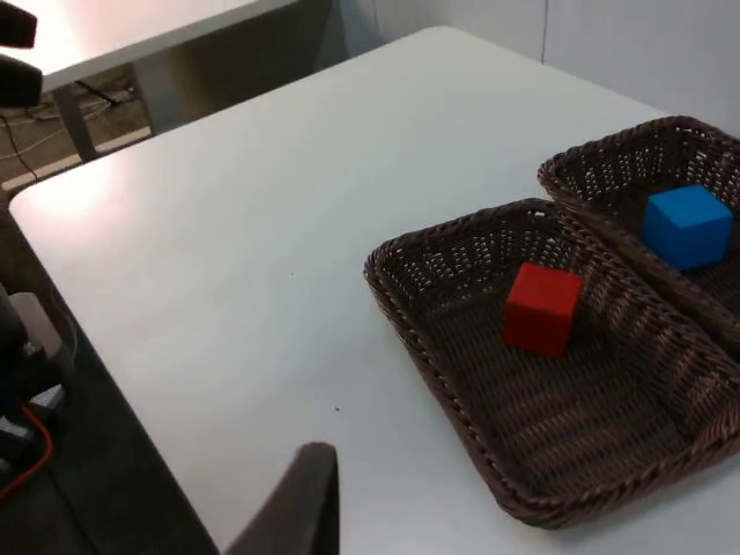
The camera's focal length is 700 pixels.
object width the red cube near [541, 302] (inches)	2
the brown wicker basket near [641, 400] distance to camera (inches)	21
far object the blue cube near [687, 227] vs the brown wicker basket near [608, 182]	brown wicker basket
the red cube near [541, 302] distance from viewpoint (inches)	21
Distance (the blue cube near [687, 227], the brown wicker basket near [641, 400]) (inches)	6
